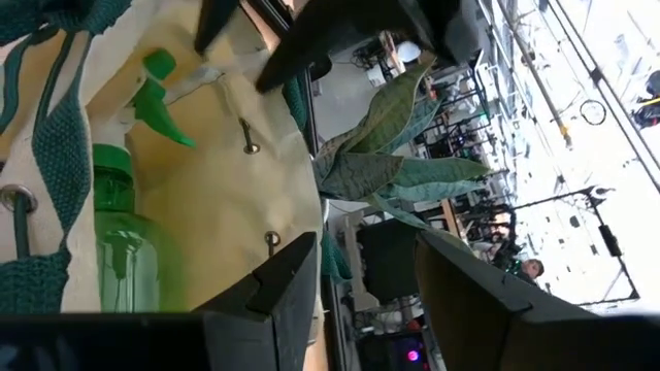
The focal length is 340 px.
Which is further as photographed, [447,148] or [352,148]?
[447,148]

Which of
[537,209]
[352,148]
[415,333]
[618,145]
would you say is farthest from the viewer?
[537,209]

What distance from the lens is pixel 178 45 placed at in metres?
0.197

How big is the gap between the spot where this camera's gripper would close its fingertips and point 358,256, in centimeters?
236.4

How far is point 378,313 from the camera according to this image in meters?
2.415

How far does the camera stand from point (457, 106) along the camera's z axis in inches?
190.63

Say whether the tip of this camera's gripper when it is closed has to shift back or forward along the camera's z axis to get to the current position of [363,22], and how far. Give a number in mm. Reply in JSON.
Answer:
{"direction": "forward", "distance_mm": 42}

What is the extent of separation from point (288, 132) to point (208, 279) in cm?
10.5

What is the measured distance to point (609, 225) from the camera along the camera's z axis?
134.70 inches

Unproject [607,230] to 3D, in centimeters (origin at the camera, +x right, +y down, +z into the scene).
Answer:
(283.7, 43.7, 338.7)

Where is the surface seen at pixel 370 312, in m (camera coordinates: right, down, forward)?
(0.286, 0.887, 2.365)

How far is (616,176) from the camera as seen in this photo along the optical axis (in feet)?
11.016

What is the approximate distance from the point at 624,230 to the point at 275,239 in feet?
14.091

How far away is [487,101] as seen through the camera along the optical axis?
182.28 inches

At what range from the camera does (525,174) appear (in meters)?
4.127

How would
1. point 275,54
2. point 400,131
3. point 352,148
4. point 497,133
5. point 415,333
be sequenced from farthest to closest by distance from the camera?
point 497,133
point 415,333
point 352,148
point 400,131
point 275,54

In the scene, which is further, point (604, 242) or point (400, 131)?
point (604, 242)

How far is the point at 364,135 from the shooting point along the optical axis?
11.52 inches

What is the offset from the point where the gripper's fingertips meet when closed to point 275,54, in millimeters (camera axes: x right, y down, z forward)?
(-37, -82, 50)

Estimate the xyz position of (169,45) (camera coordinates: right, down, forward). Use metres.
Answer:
(-0.095, -0.084, 0.197)

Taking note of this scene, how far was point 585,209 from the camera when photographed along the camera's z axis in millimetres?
3576

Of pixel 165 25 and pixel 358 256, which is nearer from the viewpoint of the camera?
pixel 165 25

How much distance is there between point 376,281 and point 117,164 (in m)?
2.283

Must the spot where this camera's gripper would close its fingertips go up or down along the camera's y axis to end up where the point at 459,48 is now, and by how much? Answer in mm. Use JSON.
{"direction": "up", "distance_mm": 91}

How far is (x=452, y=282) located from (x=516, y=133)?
15.895 ft

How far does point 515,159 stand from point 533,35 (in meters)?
1.584

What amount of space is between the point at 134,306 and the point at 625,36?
4.561m
